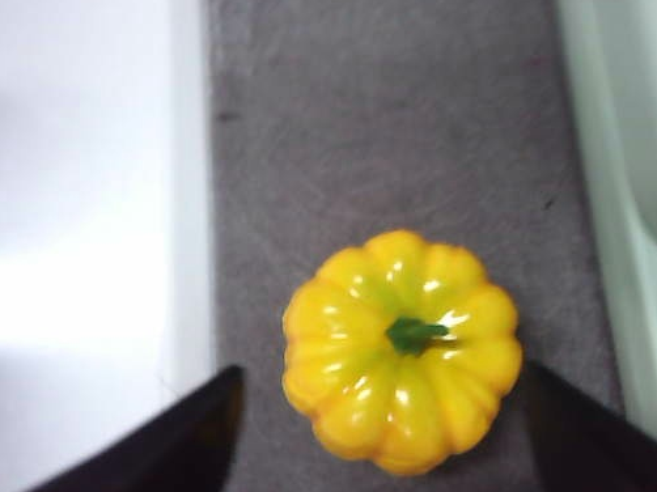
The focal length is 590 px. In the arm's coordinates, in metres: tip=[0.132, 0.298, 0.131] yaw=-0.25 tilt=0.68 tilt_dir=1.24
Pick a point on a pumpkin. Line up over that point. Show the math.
Pumpkin: at (402, 348)
Going straight down, the gripper lands at: (371, 396)
Offset right in the picture ~ 0.010 m
Offset up in the picture ~ 0.014 m
Picture right, in the arm's axes = (cos(yaw), sin(yaw)) = (cos(-0.25), sin(-0.25)) = (0.969, -0.247)
Picture up, in the arm's axes = (-sin(yaw), cos(yaw)) = (0.247, 0.969)
Move = offset right * picture right + offset up * picture up = 0.010 * (0.969, -0.247) + 0.014 * (0.247, 0.969) = (0.013, 0.011) m
New position = tip + move = (0.132, 0.298) + (0.013, 0.011) = (0.145, 0.309) m
Distance to move = sqrt(0.013**2 + 0.011**2) = 0.017 m
Lined up already (within 0.02 m)? 0.017 < 0.02, so yes
